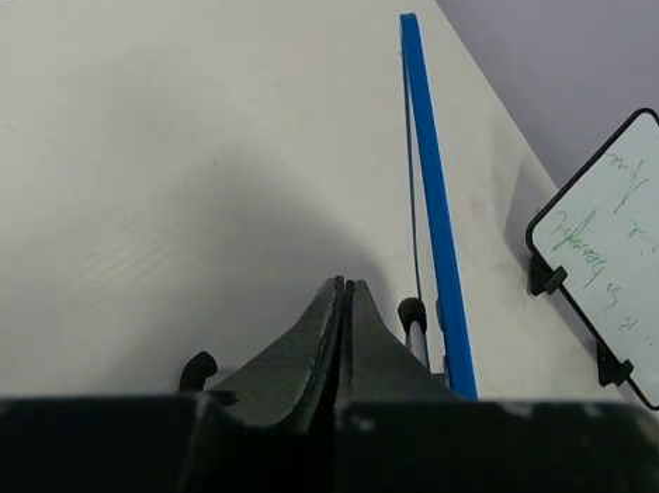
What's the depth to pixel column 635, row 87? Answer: Somewhere near 70.1 cm.
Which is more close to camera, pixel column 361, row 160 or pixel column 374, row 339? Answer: That's pixel column 374, row 339.
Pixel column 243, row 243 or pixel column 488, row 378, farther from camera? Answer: The more distant is pixel column 488, row 378.
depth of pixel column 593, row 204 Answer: About 55.3 cm from the camera.
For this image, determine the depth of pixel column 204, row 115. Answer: Its depth is about 32.1 cm.
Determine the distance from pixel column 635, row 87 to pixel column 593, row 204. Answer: The distance is about 26.2 cm.
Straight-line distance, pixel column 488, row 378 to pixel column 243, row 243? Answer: Estimated: 23.7 cm.
